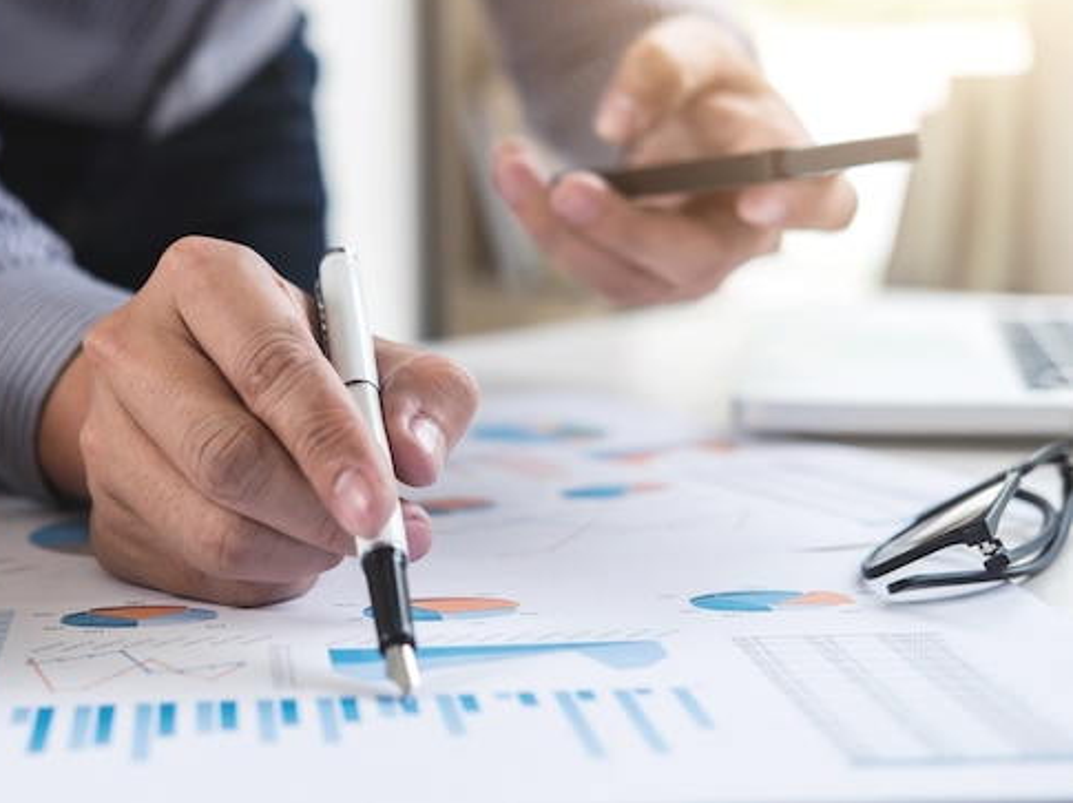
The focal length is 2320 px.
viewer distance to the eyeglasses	645 mm.
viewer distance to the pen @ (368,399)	622 mm.
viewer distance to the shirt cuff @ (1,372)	745 mm.
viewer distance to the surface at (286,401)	597 mm.
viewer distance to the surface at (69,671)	589 mm.
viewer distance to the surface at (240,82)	1093 mm.
